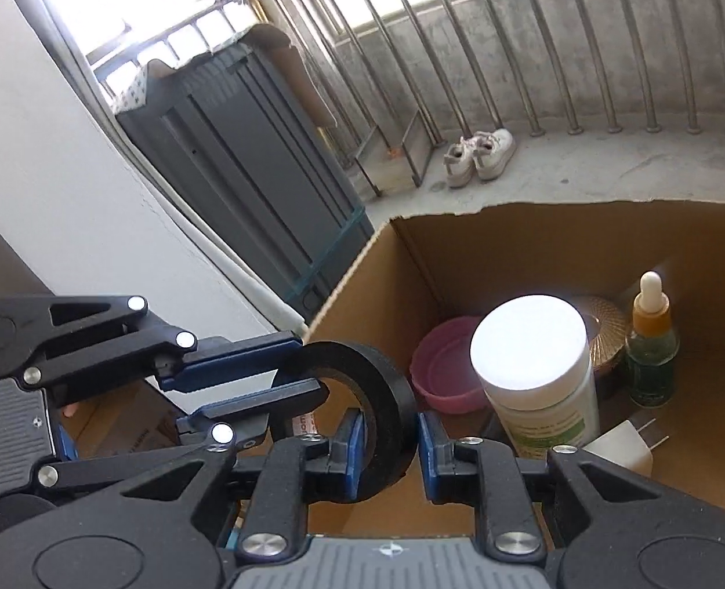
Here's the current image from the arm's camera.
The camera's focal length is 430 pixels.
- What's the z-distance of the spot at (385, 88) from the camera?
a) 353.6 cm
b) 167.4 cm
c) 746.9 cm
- b
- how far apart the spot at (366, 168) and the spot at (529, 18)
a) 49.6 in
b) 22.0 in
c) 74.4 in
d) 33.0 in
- d
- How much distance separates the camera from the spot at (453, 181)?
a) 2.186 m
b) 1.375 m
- b
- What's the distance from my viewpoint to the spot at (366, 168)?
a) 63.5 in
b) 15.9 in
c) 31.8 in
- a
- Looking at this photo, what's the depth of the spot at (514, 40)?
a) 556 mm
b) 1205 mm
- b
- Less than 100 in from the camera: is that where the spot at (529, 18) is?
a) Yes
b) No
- a
